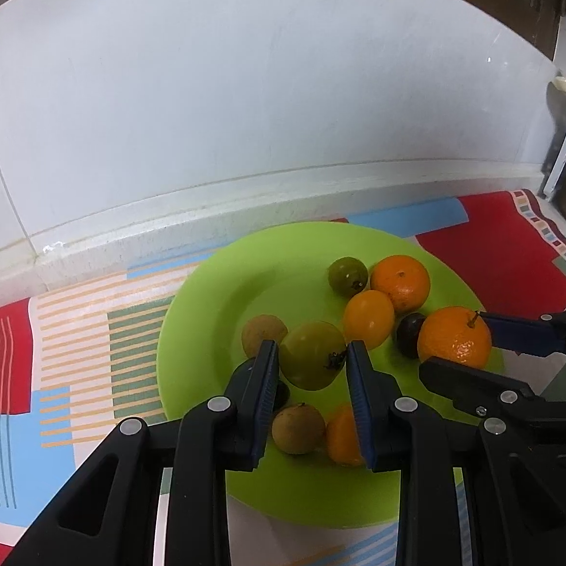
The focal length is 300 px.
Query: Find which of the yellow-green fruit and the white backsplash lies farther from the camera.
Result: The more distant is the white backsplash.
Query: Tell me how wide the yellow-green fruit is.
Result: Best guess: 25 mm.
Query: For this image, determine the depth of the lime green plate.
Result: Depth: 192 mm.
